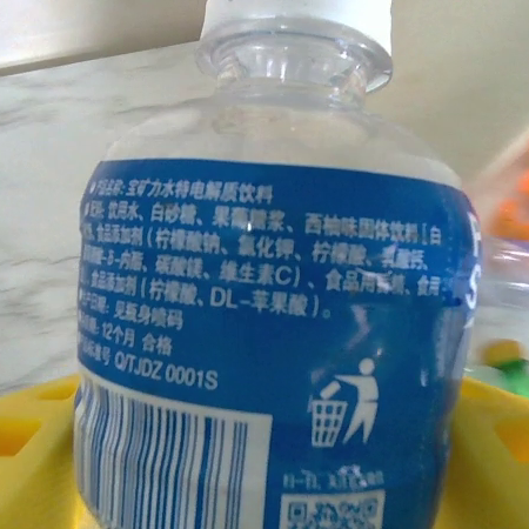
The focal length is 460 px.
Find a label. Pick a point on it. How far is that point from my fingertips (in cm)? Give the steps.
Where the fingertips would meet: at (258, 395), depth ≈ 9.5 cm
Label: at (276, 313), depth ≈ 4.8 cm
Forward = object depth − fingertip depth = 4.8 − 9.5 = -4.7 cm
Right of the fingertips ≈ 0.1 cm
Down from the fingertips ≈ -2.3 cm
Straight-line distance = √(forward² + right² + down²) = √((-4.7)² + 0.1² + (-2.3)²) = 5.2 cm
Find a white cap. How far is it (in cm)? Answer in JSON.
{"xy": [353, 0], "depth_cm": 6.5}
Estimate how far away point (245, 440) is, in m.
0.047
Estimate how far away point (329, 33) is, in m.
0.065
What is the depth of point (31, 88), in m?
0.402
